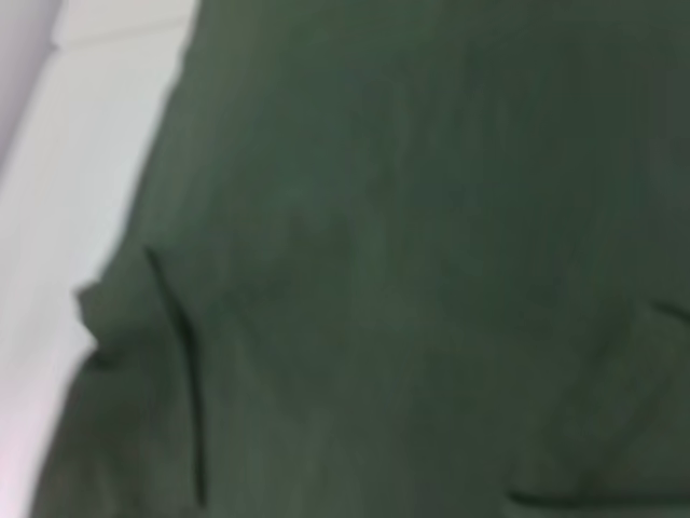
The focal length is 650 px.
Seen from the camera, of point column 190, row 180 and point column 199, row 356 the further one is point column 190, row 180.
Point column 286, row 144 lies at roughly 42.7 centimeters from the camera.
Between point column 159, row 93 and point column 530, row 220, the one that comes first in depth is point column 530, row 220.
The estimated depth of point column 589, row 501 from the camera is 24.9 centimeters.
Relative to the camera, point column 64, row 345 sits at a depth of 51.2 centimeters.
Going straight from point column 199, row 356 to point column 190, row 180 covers 13.9 centimeters.
